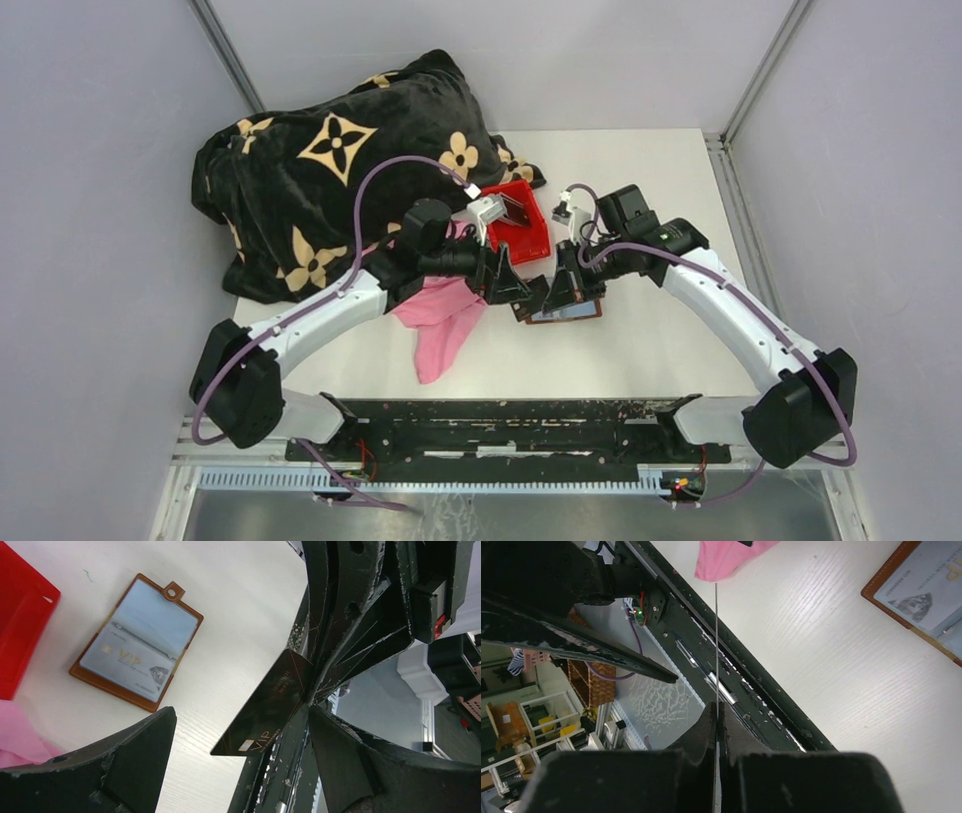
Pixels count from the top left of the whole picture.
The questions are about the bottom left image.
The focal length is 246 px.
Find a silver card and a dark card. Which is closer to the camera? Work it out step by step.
Silver card: pixel (127, 663), depth ≈ 29.5 cm
Dark card: pixel (266, 706), depth ≈ 15.6 cm
Depths: 15.6 < 29.5
Answer: dark card
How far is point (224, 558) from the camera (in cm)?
43.6
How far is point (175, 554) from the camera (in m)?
0.380
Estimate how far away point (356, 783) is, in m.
0.083
